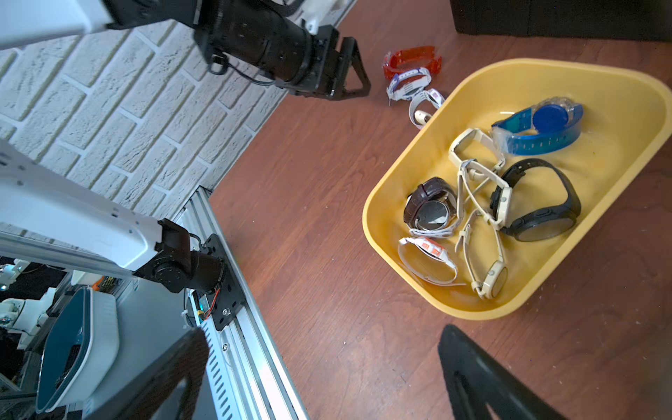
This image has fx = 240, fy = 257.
[INFO] fingertips to the storage box at [603, 165]: 307 mm
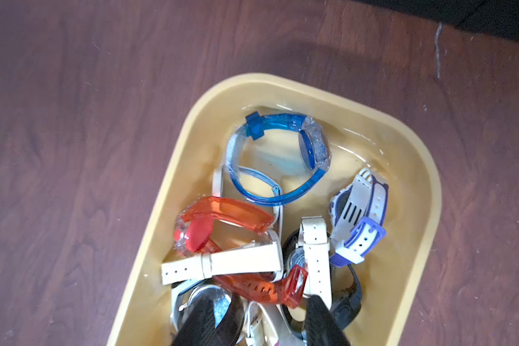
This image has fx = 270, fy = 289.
[INFO] fingertips to the storage box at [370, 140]: 144 mm
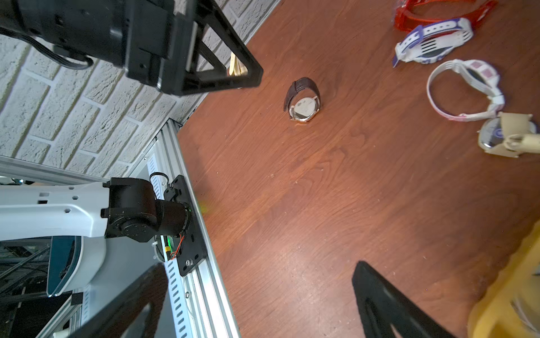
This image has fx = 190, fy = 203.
[INFO] fingertips to the dark brown strap at [304, 83]: 234 mm
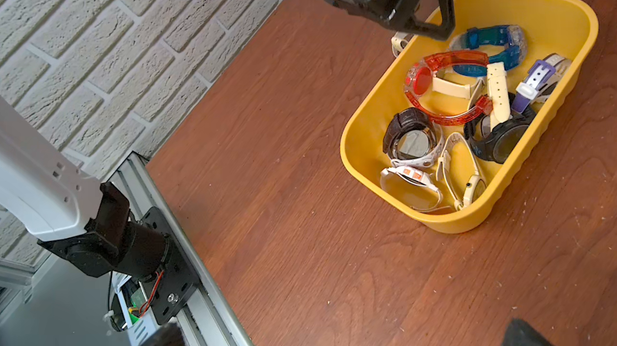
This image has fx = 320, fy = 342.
[INFO] fingertips to the storage box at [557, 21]: 348 mm
